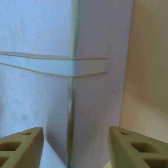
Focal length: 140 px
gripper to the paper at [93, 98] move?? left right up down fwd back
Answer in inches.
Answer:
right by 0.4, up by 1.0, forward by 0.1
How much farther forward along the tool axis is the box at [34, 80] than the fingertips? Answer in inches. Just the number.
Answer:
0.6
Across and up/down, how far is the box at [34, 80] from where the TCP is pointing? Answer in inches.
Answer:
left by 1.1, up by 1.3
